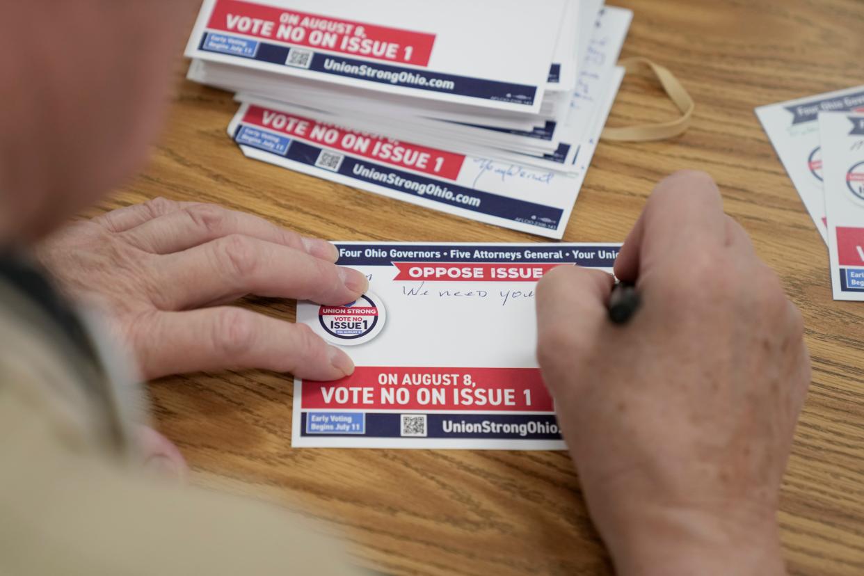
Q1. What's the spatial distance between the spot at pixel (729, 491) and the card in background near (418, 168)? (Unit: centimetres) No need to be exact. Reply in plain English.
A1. The Euclidean distance from the spot at pixel (729, 491) to the card in background near (418, 168) measures 19 centimetres.

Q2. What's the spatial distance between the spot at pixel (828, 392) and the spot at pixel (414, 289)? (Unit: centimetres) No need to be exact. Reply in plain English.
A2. The Euclidean distance from the spot at pixel (828, 392) to the spot at pixel (414, 289) measures 16 centimetres.

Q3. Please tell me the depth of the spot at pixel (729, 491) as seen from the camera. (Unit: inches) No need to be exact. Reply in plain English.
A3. In this image, the depth of the spot at pixel (729, 491) is roughly 14 inches.

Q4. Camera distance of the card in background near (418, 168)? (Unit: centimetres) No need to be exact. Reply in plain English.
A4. The estimated depth of the card in background near (418, 168) from the camera is 48 centimetres.

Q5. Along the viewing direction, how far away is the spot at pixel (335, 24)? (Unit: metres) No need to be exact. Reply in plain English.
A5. In this image, the depth of the spot at pixel (335, 24) is roughly 0.49 metres.

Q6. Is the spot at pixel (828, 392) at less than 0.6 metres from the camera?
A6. Yes.

